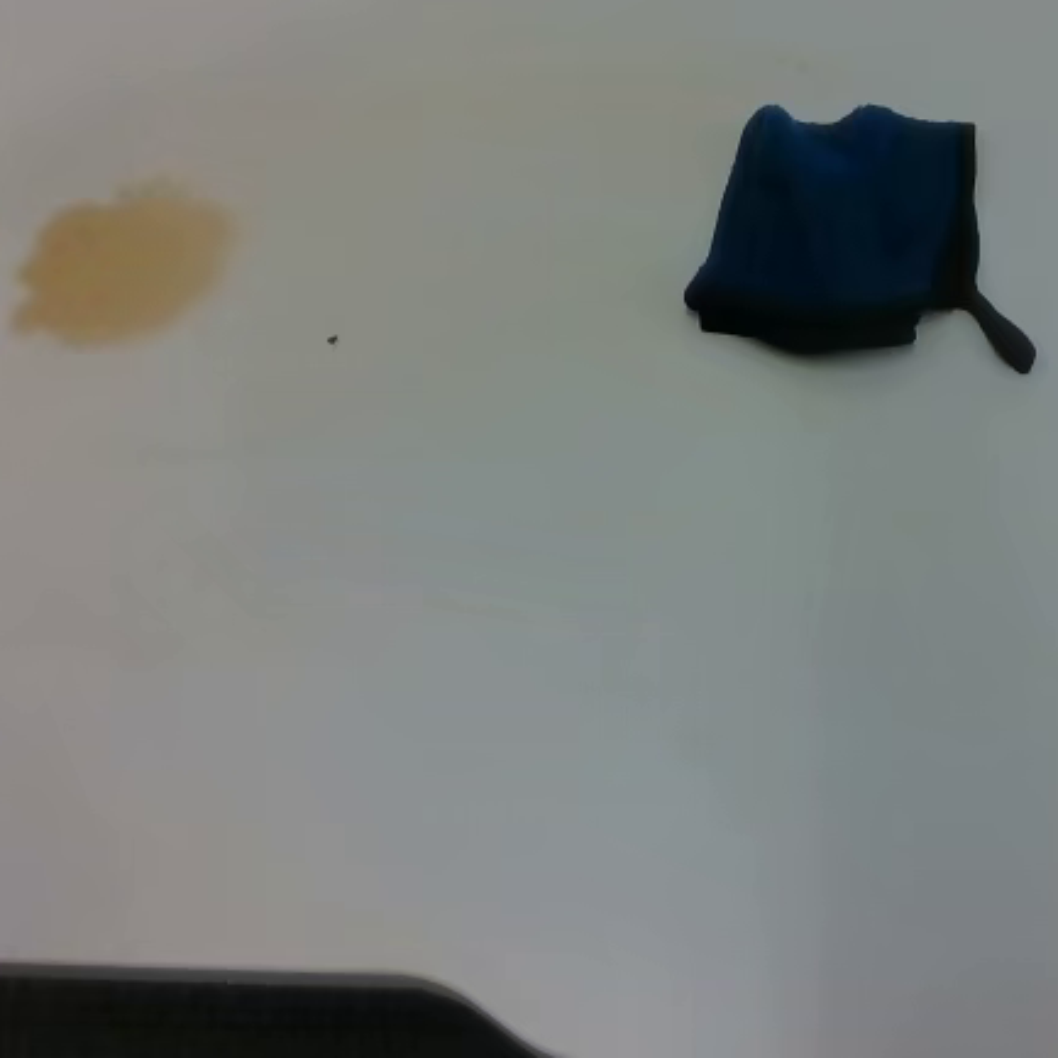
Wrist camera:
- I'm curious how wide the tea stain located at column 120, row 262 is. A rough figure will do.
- 9 cm
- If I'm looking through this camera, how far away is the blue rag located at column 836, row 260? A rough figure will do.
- 59 cm
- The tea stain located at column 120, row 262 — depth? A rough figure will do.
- 61 cm
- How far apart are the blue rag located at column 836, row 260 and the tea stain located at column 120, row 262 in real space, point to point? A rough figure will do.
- 29 cm
